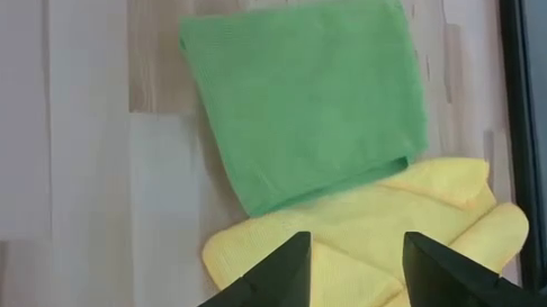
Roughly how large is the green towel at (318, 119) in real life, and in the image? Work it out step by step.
Real size ~ 15.7 cm
Edge pixels: (285, 8), (340, 189)
Size in the image = sqrt((340 - 285)**2 + (189 - 8)**2) = 189 px
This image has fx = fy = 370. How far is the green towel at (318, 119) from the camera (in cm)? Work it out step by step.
Depth = focal length * real size / size in the image = 370 * 15.7 / 189 = 30.7 cm
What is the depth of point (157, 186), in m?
0.250
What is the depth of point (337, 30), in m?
0.325
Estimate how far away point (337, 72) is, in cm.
32.1
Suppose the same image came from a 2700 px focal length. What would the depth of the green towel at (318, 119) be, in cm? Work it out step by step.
Depth = focal length * real size / size in the image = 2700 * 15.7 / 189 = 224.3 cm
